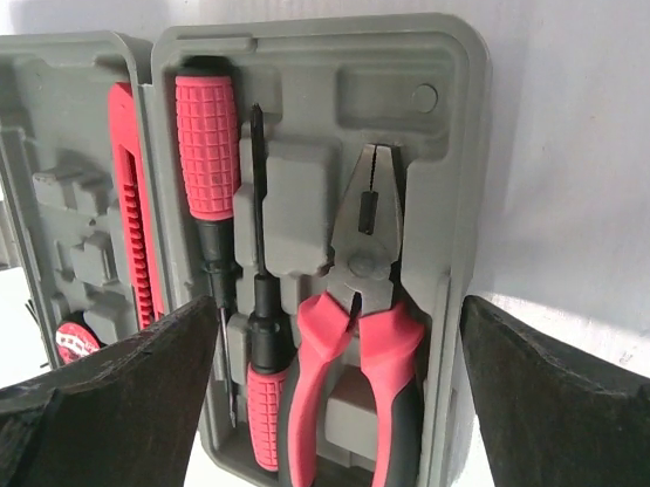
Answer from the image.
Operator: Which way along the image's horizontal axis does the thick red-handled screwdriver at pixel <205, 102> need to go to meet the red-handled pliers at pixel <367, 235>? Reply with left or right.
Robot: right
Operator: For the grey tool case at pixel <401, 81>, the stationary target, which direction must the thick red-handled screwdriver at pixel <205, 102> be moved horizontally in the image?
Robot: right
